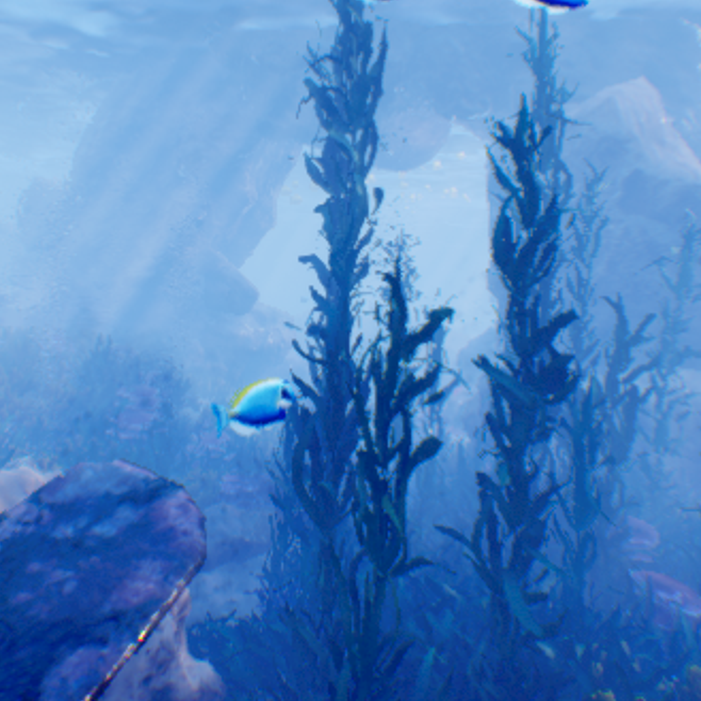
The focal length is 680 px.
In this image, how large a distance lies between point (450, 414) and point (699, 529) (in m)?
10.9

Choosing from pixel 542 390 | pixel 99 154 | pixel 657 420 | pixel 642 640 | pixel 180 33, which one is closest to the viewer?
pixel 542 390

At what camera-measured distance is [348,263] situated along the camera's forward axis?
7.94 meters

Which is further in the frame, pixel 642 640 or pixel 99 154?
pixel 99 154

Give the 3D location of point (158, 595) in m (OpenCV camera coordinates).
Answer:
(-1.24, 1.51, 4.49)

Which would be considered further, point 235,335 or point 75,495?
point 235,335

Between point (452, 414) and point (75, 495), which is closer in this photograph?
point (75, 495)

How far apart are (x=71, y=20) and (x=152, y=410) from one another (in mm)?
14087

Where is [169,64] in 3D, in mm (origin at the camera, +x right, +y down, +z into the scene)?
(-7116, -11213, 24711)

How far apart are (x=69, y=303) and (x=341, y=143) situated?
22.7m

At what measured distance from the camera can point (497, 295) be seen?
65.3ft

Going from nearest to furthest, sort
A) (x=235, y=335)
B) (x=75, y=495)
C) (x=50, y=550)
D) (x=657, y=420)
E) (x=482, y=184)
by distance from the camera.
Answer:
(x=50, y=550)
(x=75, y=495)
(x=657, y=420)
(x=235, y=335)
(x=482, y=184)

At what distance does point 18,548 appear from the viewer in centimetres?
498

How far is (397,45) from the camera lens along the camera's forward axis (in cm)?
1992

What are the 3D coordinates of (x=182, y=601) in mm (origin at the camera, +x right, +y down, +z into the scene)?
(-1795, 2542, 7390)

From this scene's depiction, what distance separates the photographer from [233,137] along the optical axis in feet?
79.9

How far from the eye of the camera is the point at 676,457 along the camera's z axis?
1496 centimetres

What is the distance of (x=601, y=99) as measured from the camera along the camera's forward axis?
16.9 meters

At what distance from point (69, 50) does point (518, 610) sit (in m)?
25.7

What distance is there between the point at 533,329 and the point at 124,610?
12.6ft

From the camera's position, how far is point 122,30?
21.7 metres

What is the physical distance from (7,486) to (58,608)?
318 centimetres

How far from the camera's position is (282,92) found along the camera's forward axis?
895 inches
